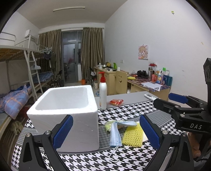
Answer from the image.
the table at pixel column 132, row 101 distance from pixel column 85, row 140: 17 inches.
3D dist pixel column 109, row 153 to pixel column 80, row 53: 158 inches.
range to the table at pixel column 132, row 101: 21 inches.
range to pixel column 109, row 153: 8 inches.
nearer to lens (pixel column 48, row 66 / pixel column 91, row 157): Pixel column 91, row 157.
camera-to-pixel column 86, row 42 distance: 126 inches.
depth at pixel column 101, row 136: 10 inches.
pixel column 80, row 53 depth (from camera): 135 inches.
